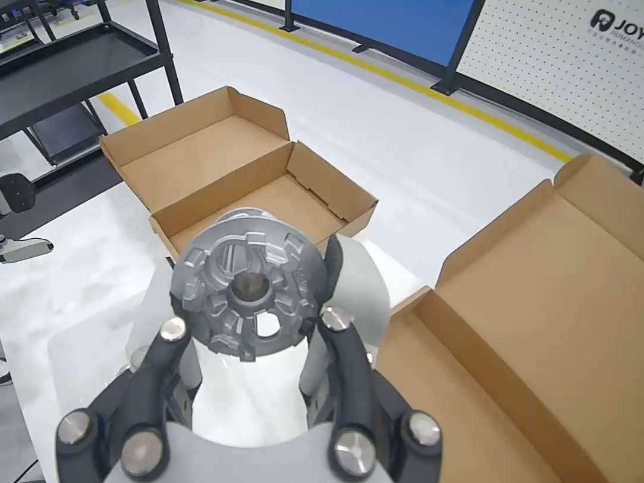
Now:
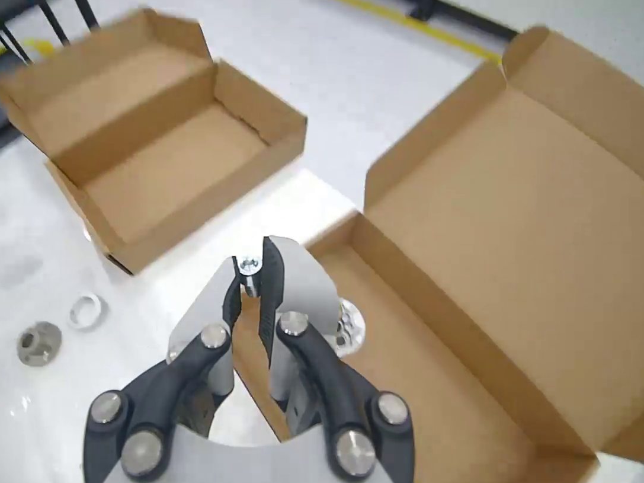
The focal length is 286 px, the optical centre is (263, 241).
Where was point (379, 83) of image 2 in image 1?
[407, 148]
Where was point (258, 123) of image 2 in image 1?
[326, 195]
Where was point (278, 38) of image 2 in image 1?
[313, 102]
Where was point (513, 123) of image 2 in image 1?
[562, 228]
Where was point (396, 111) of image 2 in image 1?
[423, 174]
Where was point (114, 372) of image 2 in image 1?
[205, 417]
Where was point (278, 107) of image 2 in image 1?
[350, 186]
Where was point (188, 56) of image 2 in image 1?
[268, 134]
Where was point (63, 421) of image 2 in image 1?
hidden
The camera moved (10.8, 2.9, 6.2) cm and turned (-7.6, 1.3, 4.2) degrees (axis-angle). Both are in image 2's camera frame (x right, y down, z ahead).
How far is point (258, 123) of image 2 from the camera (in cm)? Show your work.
In image 1: (326, 195)
Lens distortion: small
Corrected for the turn = (326, 195) rotated by (7.6, -1.3, -4.2) degrees = (316, 151)
Parallax in x = 316 − 258 = 58 px
Pixels from centre = 316 − 263 = 53 px
Depth = (focal length × move right − pixels from centre × move ahead) ÷ parallax = (286 × 10.8 − 53 × 6.2) ÷ 58 = (3088.8 − 328.6) ÷ 58 = 2760.2 ÷ 58 = 47.6 cm
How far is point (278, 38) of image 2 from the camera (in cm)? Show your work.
In image 1: (313, 102)
Lens distortion: too large to triangulate
Depth ≈ 143.0 cm
